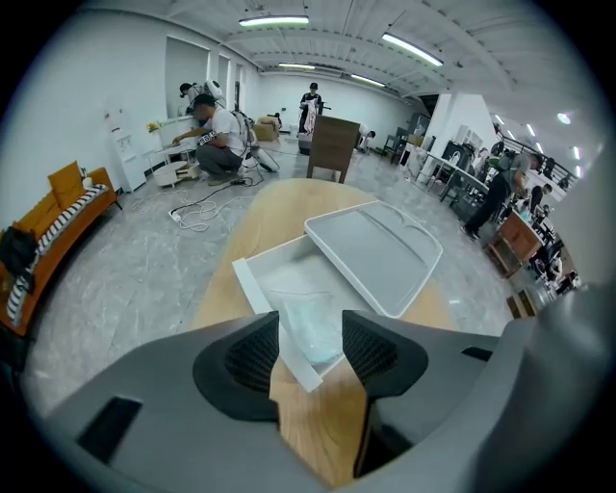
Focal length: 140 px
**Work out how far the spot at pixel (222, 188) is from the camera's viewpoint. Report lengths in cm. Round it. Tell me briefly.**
The camera is 137 cm from the spot at pixel (222, 188).

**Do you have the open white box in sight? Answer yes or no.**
yes

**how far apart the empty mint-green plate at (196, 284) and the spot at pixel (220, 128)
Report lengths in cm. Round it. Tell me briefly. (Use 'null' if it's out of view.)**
null

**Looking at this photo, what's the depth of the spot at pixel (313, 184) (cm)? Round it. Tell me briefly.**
The camera is 57 cm from the spot at pixel (313, 184).

